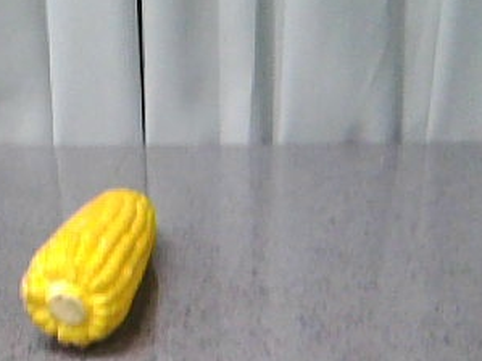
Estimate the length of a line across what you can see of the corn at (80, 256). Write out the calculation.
Actual size ≈ 4.9 cm
Edges: (48, 241), (137, 285)
Size in pixels = √((137 - 48)² + (285 - 241)²) = 99 px
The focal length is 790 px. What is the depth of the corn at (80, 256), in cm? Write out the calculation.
Depth = focal length · actual size / size in pixels = 790 · 4.9 / 99 = 39.1 cm
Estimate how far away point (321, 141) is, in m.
0.766
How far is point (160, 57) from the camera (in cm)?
74.9
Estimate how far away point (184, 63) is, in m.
0.752
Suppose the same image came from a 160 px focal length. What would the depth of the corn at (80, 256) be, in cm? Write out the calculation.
Depth = focal length · actual size / size in pixels = 160 · 4.9 / 99 = 7.9 cm
